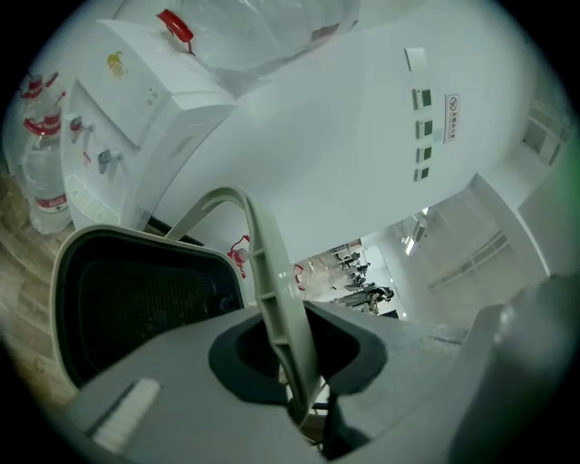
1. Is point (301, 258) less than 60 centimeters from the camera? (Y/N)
N
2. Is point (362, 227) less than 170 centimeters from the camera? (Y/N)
Y
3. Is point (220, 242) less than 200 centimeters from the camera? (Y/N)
Y
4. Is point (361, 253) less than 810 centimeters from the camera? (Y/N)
Y
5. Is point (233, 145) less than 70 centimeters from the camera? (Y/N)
Y
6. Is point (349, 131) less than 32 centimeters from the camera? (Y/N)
N
